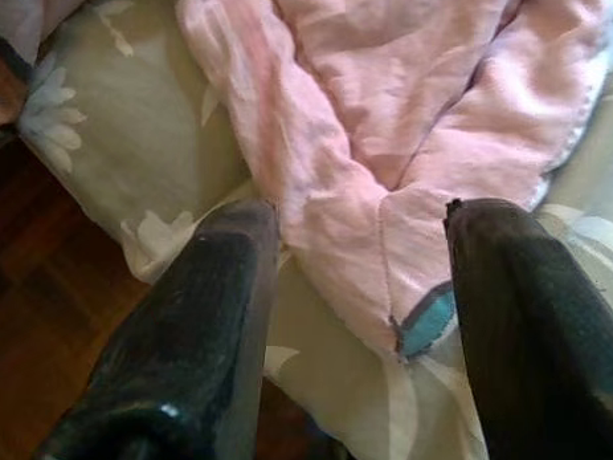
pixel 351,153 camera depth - 21 cm
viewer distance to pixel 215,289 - 7 cm
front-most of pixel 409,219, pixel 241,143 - pixel 409,219
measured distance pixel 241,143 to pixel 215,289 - 17 cm
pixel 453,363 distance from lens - 21 cm
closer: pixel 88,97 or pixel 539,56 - pixel 539,56
